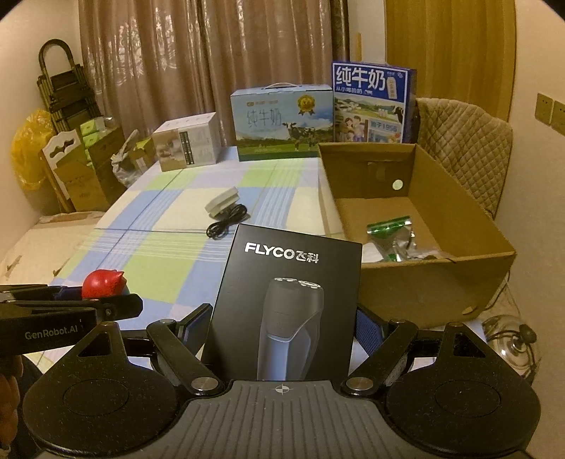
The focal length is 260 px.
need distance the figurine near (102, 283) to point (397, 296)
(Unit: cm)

27.3 cm

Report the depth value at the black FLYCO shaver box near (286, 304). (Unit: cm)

12.4 cm

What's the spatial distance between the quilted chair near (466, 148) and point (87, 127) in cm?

185.7 cm

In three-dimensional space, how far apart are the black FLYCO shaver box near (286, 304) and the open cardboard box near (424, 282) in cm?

18.5 cm

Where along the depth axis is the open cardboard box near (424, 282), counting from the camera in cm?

24.0 cm

